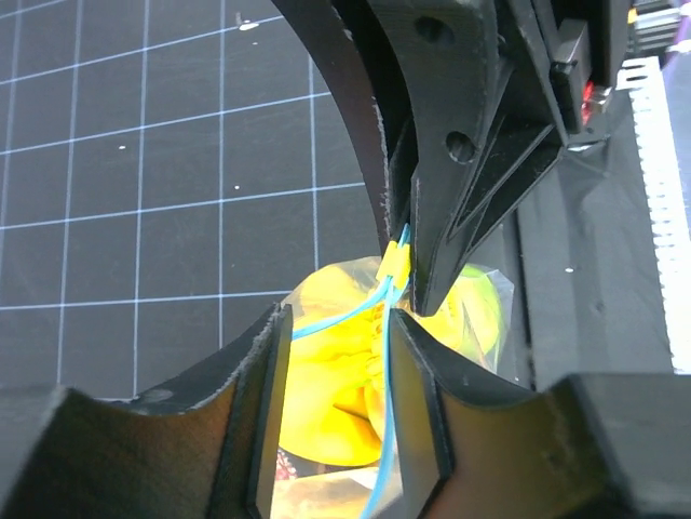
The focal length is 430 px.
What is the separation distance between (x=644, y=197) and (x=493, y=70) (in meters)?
0.35

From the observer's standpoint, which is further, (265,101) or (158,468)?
(265,101)

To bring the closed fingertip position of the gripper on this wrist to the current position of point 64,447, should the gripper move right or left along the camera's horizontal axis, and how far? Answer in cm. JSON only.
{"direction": "left", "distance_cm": 1.9}

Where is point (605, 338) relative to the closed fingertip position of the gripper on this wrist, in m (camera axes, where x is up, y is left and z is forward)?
(-0.046, -0.219, 0.202)

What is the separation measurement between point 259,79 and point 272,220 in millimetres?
164

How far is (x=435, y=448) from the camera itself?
6.7cm

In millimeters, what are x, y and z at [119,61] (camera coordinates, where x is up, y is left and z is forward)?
(254, 288, 532)

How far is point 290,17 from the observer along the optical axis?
0.332 feet

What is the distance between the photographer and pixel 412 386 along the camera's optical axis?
0.292ft

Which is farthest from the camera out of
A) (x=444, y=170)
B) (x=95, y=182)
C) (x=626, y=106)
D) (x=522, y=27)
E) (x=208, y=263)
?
(x=95, y=182)

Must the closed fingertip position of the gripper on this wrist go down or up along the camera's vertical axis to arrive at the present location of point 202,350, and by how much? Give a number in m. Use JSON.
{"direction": "down", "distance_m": 0.076}

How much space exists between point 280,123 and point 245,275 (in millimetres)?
168

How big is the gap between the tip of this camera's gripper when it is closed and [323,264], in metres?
0.28

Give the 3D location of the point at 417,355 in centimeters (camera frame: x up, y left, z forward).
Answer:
(-2.1, -1.6, 9.5)

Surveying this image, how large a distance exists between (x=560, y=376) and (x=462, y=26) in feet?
1.17

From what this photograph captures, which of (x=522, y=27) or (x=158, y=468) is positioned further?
(x=522, y=27)

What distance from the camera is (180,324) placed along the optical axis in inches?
18.04

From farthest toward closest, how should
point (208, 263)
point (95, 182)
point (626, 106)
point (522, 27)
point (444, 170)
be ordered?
point (95, 182) → point (208, 263) → point (626, 106) → point (444, 170) → point (522, 27)

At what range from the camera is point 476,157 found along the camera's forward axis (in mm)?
106

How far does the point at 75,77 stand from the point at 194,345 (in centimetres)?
39.5

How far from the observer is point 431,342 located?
0.341ft

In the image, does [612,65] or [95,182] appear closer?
[612,65]

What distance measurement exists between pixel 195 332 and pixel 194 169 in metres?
0.18

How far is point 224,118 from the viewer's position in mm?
479

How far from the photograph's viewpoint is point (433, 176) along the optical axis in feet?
0.38

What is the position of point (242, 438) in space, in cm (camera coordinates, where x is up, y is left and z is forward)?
(-3.1, 1.9, 7.5)

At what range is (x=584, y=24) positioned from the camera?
0.338 ft
